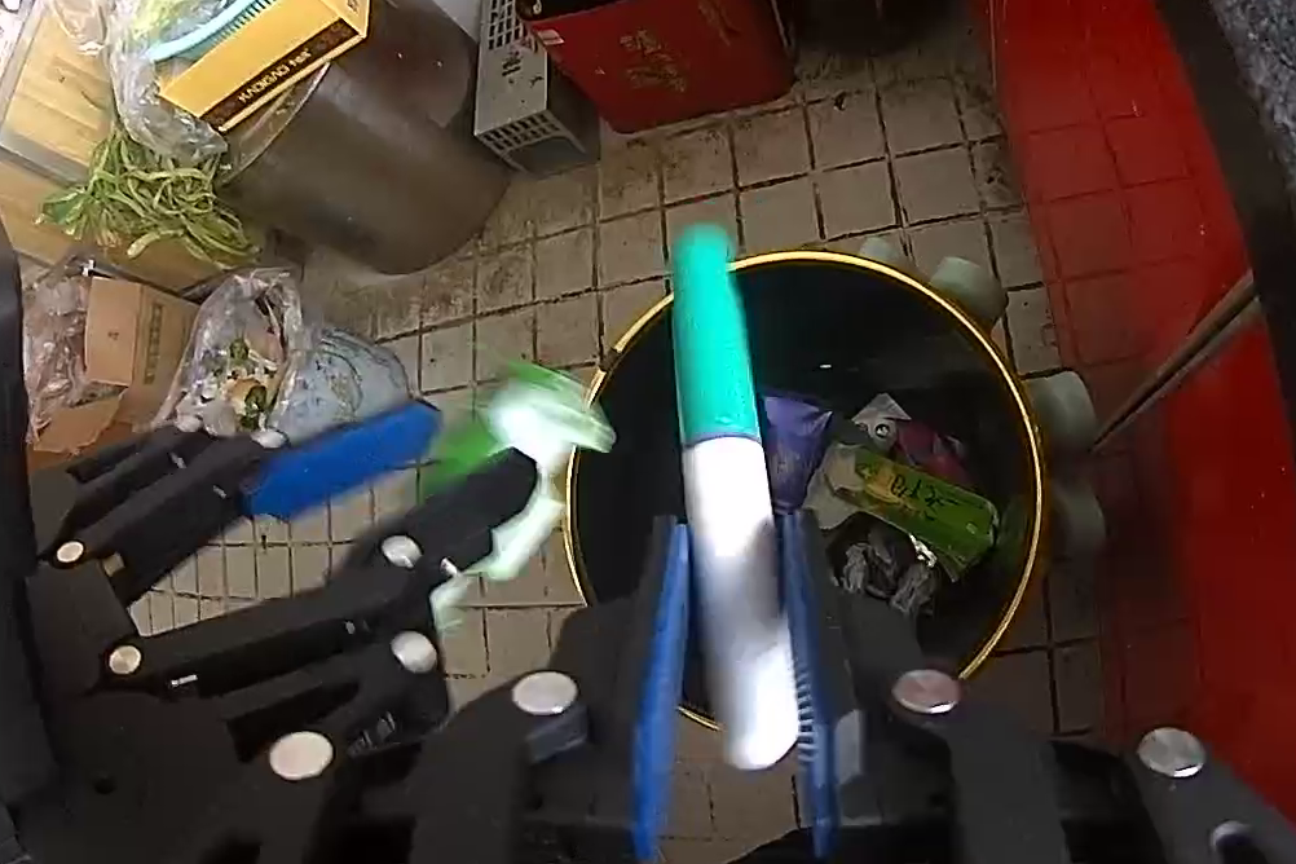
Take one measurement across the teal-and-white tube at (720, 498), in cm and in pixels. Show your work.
Physical span ≈ 1.4 cm
Edges: (687, 503), (768, 492)
Span in pixels = √((768 - 687)² + (503 - 492)²) = 82 px
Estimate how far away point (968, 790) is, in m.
0.06
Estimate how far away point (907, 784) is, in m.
0.07
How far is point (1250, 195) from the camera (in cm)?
11.5
